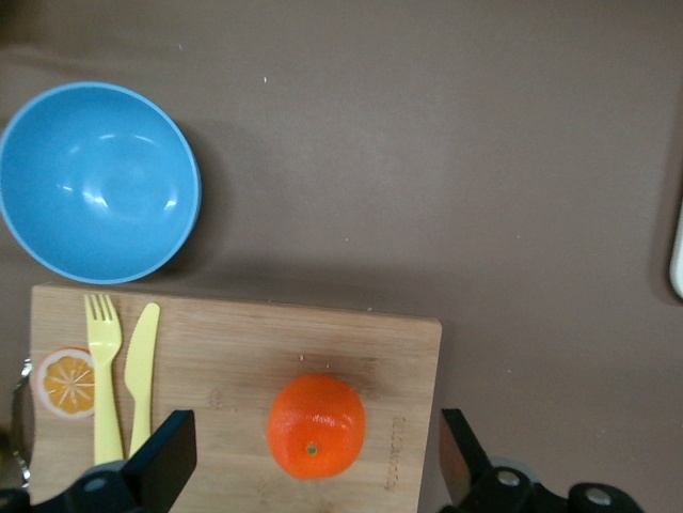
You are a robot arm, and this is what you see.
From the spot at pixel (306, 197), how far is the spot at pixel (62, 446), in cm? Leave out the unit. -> 28.8
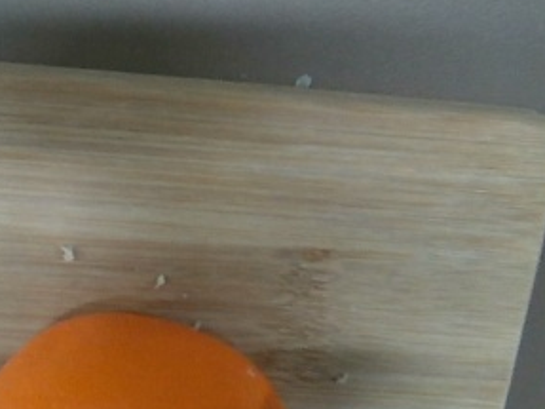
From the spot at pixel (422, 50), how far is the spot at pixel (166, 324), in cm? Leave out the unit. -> 8.8
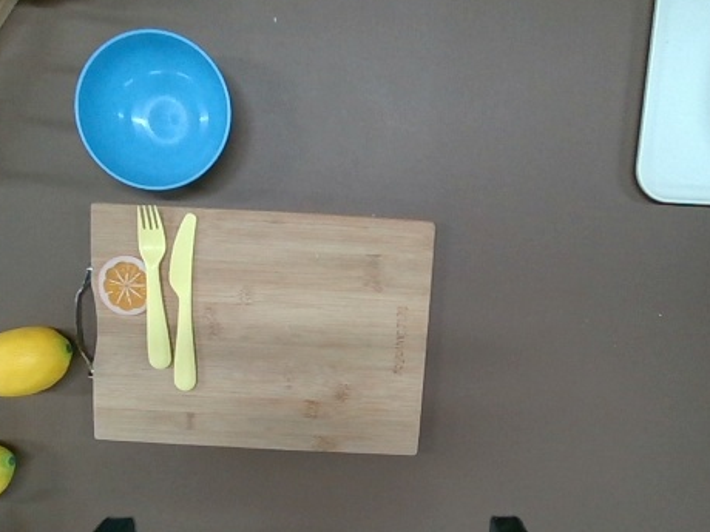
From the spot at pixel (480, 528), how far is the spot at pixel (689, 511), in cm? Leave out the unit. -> 22.6
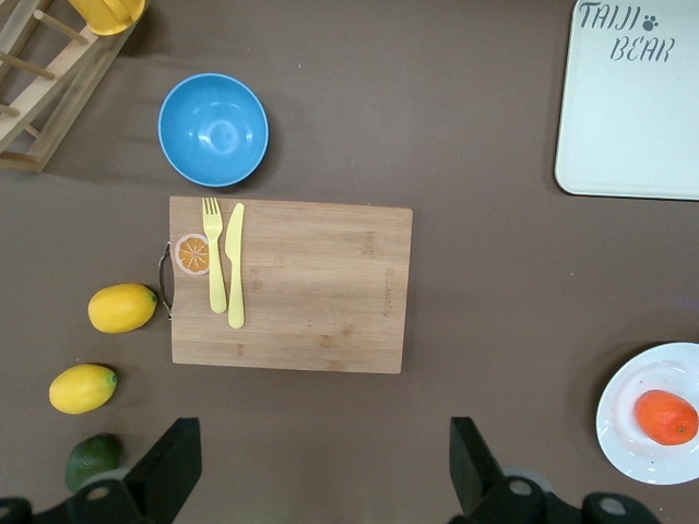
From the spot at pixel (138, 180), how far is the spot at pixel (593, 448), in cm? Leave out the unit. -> 78.2
